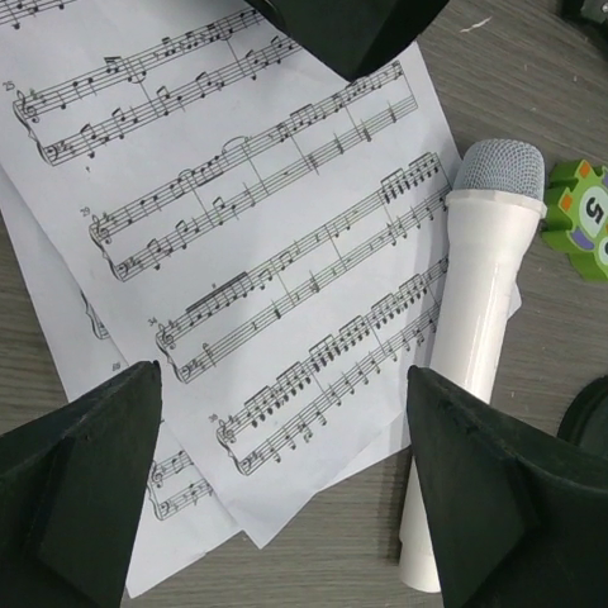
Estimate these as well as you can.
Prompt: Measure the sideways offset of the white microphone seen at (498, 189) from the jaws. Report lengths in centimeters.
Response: right: 10.2

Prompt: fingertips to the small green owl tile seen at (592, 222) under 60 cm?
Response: yes

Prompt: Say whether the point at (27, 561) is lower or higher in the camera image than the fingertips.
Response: lower

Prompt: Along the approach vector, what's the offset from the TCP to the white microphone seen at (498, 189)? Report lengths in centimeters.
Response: 12.9

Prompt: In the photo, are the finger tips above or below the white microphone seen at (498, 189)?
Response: below

